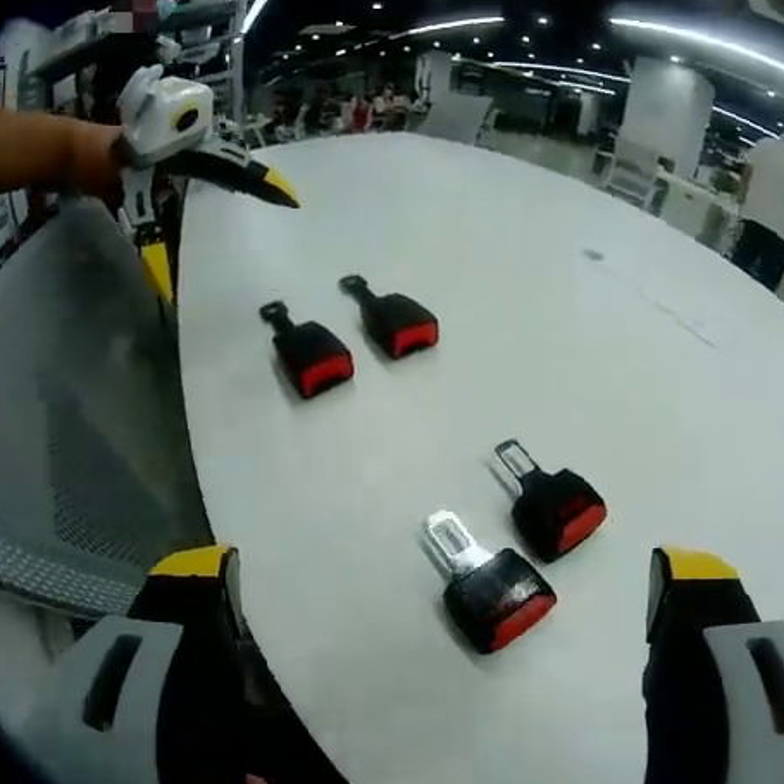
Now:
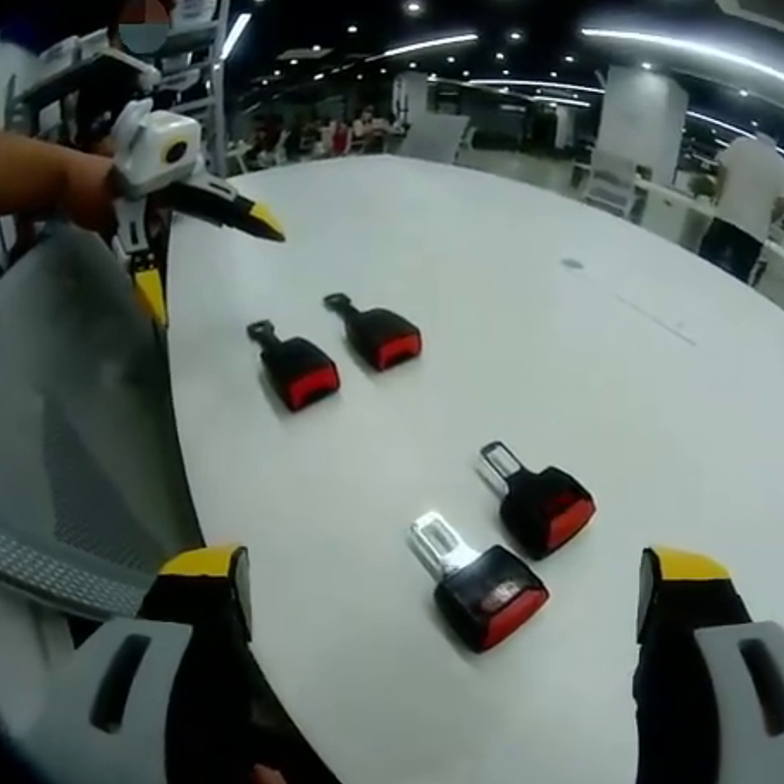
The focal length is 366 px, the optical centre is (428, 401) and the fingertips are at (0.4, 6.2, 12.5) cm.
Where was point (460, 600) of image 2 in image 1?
[470, 601]
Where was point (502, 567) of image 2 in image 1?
[513, 570]
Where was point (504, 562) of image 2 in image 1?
[514, 565]
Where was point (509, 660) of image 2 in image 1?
[515, 664]
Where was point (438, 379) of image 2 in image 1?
[453, 371]
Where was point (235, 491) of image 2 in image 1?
[243, 483]
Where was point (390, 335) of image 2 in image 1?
[407, 322]
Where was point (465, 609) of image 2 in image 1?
[474, 611]
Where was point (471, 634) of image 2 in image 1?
[478, 637]
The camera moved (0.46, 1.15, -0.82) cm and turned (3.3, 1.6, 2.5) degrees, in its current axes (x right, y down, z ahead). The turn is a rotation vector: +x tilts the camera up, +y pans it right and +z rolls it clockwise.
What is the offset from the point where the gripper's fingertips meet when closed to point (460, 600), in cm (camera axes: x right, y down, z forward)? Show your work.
In image 1: (470, 601)
Lens distortion: too large to triangulate
Depth by eye ≈ 18.1 cm
Right of the camera ≈ 1.8 cm
Down from the camera ≈ 11.0 cm
Offset = (right, down, depth) - fingertips = (1.8, 11.0, 18.1) - (0.4, 6.2, 12.5) = (1.4, 4.8, 5.6) cm
If I closed now, would that point be between the fingertips? no
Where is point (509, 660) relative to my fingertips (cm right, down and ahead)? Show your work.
In image 1: (515, 664)
Lens distortion: too large to triangulate
Depth by eye ≈ 17.5 cm
Right of the camera ≈ 4.8 cm
Down from the camera ≈ 15.5 cm
Offset = (right, down, depth) - fingertips = (4.8, 15.5, 17.5) - (0.4, 6.2, 12.5) = (4.4, 9.3, 5.0) cm
If I closed now, would that point be between the fingertips? no
